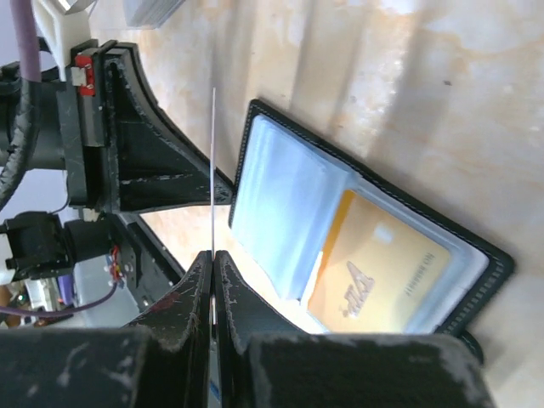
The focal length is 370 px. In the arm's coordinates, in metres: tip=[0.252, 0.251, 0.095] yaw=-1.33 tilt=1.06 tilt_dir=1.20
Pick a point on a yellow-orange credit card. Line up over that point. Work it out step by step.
Yellow-orange credit card: at (382, 263)
Where the gripper would land: (332, 221)
Gap right in the picture ≈ 0.030 m
Gap up in the picture ≈ -0.012 m
Picture right, in the arm's axes = (cos(yaw), sin(yaw)) = (cos(-1.33), sin(-1.33)) = (0.238, -0.971)
Picture up, in the arm's axes = (-sin(yaw), cos(yaw)) = (0.971, 0.238)
Move = gap right × picture right + gap up × picture up = 0.030 × (0.238, -0.971) + (-0.012) × (0.971, 0.238) = (-0.005, -0.032) m
New position = tip + move = (0.252, 0.251) + (-0.005, -0.032) = (0.247, 0.219) m
Distance to move = √((-0.005)² + (-0.032)²) = 0.032 m
Lined up before moving (within 0.02 m)? 0.032 ≥ 0.02, so no
